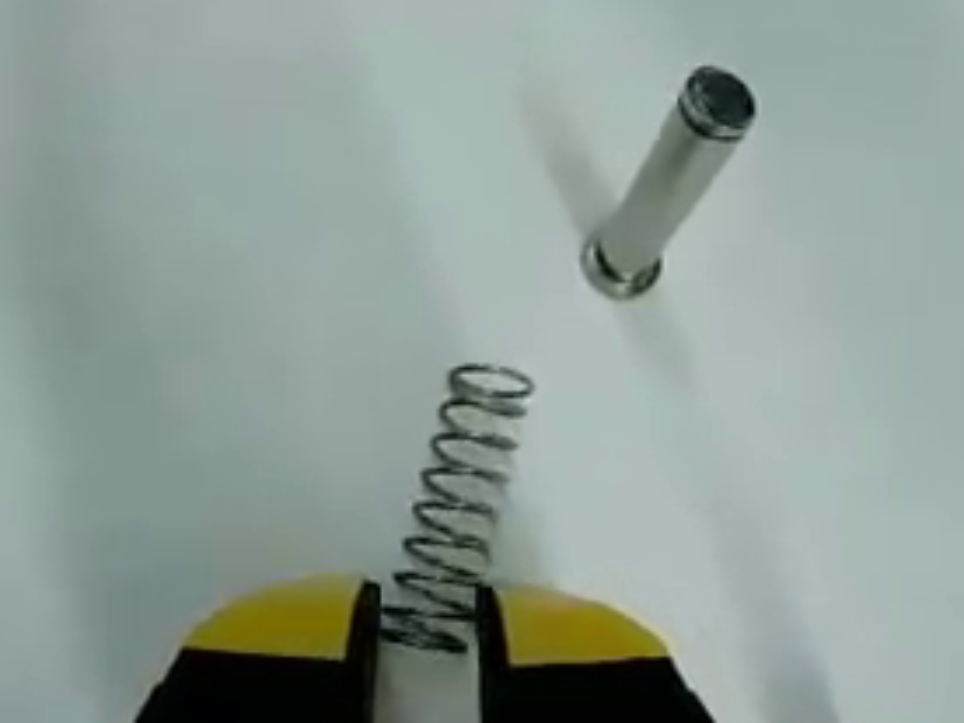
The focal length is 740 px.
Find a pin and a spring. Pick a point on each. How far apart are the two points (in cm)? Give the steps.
Pin: pixel (668, 186), depth ~ 11.5 cm
Spring: pixel (459, 494), depth ~ 13.2 cm
Gap across the image ~ 6.4 cm
Depth gap = 13.2 - 11.5 = 1.7 cm
Straight-line distance = sqrt(gap across the image**2 + depth gap**2) = sqrt(6.4**2 + 1.7**2) = 6.6 cm
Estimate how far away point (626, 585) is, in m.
0.125
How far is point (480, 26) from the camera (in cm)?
18.1
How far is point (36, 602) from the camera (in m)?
0.120
